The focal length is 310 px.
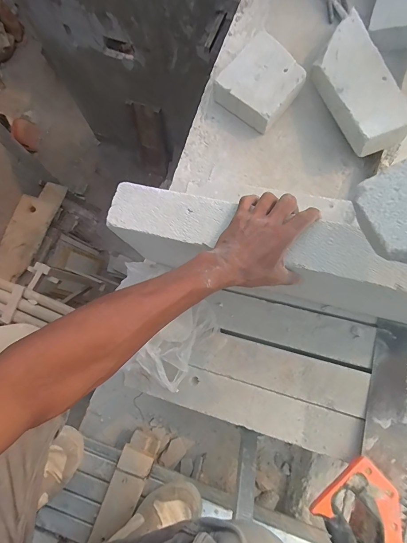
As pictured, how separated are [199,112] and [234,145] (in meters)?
0.161

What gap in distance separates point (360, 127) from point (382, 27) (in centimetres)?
37.8

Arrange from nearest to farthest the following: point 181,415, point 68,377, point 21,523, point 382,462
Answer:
1. point 68,377
2. point 21,523
3. point 382,462
4. point 181,415

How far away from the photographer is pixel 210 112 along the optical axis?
3.169 feet

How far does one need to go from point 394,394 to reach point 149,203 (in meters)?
0.505

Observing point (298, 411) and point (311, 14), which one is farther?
point (311, 14)

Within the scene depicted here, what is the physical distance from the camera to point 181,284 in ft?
1.102

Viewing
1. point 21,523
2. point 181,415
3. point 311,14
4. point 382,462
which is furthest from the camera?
point 311,14

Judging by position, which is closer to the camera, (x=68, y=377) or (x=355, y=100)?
(x=68, y=377)

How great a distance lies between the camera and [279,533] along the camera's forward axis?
24.00 inches

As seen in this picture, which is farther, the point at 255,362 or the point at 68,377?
the point at 255,362

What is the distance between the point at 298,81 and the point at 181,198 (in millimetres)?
692

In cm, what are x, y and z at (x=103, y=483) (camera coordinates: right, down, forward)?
(-19.9, 42.0, 61.2)

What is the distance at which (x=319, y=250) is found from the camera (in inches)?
15.80

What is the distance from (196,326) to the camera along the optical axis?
22.63 inches

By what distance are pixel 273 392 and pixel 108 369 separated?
0.361m

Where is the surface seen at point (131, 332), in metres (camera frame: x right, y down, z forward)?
(-0.069, 0.058, 0.295)

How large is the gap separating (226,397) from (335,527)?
24.4 centimetres

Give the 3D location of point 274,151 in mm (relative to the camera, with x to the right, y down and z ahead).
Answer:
(210, -355, 916)

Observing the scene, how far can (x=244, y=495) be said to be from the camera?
1.803 feet

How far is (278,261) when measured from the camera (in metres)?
0.393

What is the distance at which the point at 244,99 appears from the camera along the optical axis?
2.903 ft

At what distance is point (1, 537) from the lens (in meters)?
0.328
